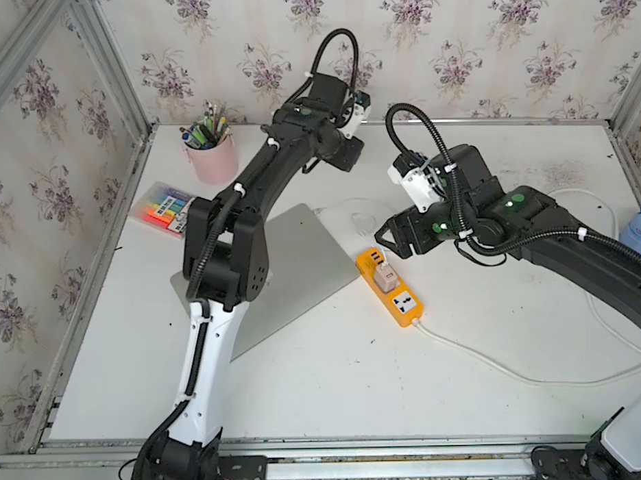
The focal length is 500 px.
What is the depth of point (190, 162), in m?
1.061
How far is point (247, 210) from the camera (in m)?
0.610
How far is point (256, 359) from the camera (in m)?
0.862
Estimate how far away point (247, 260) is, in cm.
59.9
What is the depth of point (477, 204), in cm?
63.7
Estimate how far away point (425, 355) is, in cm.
86.6
